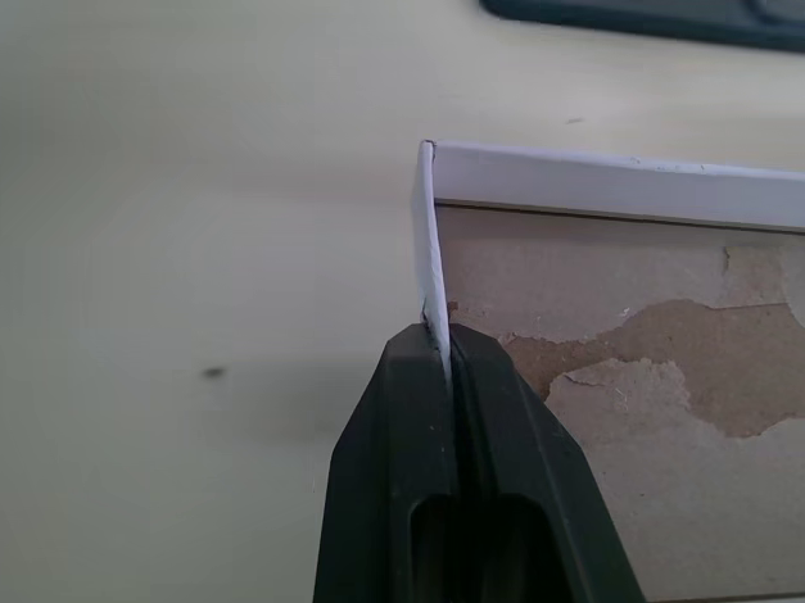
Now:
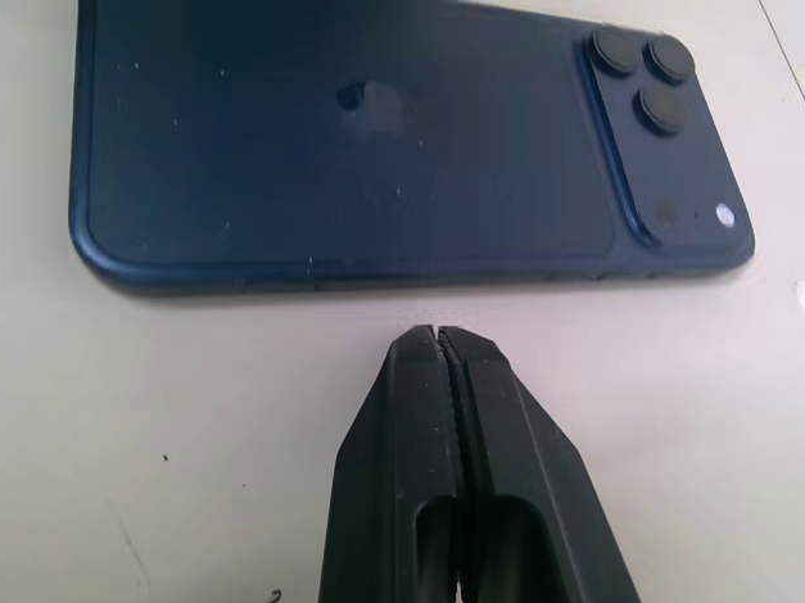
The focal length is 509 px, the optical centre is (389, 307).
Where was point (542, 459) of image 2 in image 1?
on the gripper
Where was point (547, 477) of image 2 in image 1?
on the gripper
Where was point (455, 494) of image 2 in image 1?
on the gripper
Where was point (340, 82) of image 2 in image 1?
out of view
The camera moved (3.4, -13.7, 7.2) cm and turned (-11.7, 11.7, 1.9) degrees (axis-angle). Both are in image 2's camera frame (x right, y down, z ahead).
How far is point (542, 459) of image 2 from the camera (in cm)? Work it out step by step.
Match in image 1: it moves with the camera, so can't triangulate
Depth ≈ 6.2 cm
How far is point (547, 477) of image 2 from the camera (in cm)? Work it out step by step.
Match in image 1: it moves with the camera, so can't triangulate
Depth ≈ 6.0 cm
